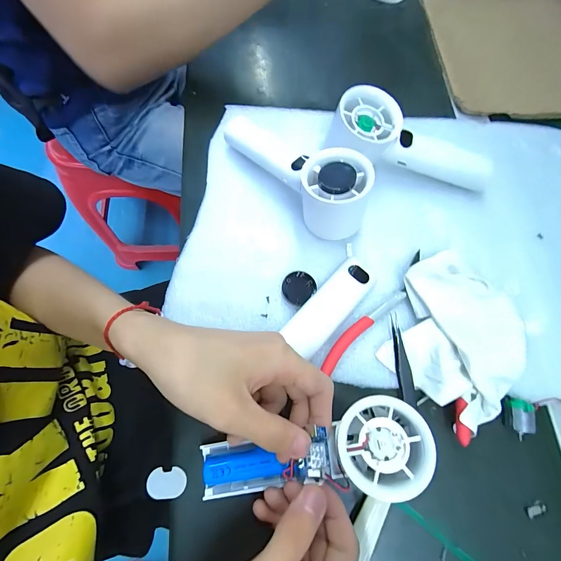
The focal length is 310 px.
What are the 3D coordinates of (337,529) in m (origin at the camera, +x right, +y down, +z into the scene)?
(0.035, 0.152, 0.186)

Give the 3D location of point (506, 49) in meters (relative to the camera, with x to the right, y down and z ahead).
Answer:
(0.306, -0.313, 0.415)

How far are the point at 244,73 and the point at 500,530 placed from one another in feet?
1.63

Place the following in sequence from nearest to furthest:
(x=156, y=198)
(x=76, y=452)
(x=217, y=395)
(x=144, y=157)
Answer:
(x=217, y=395) → (x=76, y=452) → (x=144, y=157) → (x=156, y=198)

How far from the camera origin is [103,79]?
1.081 ft

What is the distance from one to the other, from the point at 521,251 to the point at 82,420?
451mm

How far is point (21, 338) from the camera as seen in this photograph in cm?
23.1

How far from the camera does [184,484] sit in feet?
0.76

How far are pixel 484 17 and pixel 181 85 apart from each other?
0.53 m

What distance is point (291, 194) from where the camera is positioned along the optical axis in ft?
0.94

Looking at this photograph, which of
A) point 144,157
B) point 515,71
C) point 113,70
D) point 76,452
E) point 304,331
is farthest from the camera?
point 144,157

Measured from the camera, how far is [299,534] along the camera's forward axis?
17.1cm

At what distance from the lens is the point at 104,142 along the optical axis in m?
0.54

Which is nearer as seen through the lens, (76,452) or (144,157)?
(76,452)

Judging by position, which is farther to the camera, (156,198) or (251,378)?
(156,198)

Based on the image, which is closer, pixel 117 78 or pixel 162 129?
pixel 117 78

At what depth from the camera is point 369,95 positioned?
0.886 feet

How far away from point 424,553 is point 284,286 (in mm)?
222

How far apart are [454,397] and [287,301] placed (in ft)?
0.49

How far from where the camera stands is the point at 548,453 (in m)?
0.24

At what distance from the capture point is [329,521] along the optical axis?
189 millimetres

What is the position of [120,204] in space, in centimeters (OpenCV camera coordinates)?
(-55.7, -26.3, 106.6)

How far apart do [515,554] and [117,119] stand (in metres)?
0.71
